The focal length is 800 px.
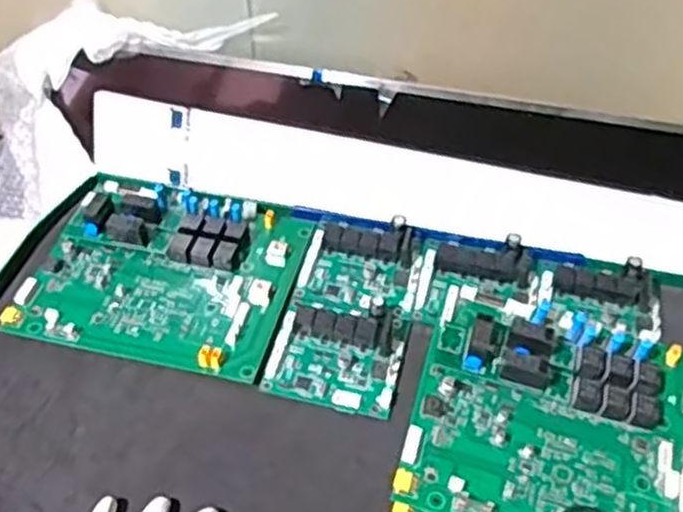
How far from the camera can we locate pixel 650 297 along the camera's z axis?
2.068 feet

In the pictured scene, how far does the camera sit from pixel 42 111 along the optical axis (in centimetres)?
106.9

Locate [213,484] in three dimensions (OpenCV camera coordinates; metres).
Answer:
(-0.085, 0.151, 0.524)

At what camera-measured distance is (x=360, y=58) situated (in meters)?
0.971

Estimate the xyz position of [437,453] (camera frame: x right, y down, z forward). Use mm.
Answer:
(61, 125, 502)

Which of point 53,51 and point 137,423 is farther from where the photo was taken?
point 53,51

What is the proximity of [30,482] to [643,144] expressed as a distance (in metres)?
0.805

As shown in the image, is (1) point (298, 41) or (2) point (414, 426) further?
(1) point (298, 41)

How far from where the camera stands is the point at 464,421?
0.518 metres

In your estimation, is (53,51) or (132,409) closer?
(132,409)

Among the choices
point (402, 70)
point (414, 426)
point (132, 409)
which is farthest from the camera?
point (402, 70)

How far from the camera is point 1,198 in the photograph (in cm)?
111.8

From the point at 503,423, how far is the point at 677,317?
0.657 feet

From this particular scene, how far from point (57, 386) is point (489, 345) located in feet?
1.016

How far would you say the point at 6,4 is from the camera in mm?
1831

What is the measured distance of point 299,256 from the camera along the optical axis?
66.0cm

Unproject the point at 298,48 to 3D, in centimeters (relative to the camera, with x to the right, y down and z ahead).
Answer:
(-5.3, -25.7, 99.8)

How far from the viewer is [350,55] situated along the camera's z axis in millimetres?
977

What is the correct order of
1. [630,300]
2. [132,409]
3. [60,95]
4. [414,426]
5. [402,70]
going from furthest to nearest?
1. [60,95]
2. [402,70]
3. [630,300]
4. [132,409]
5. [414,426]

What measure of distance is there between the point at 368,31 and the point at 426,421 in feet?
1.917

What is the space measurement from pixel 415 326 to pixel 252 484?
0.579 ft

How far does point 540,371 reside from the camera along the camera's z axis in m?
0.520
